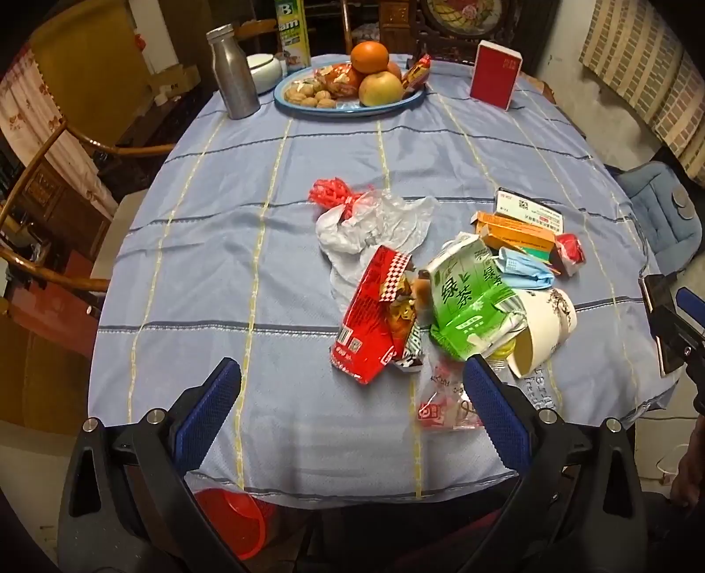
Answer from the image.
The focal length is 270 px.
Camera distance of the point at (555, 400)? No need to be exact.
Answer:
About 8 inches
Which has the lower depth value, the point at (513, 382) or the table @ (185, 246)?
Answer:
The point at (513, 382)
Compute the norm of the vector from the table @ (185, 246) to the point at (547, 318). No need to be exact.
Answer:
About 16 inches
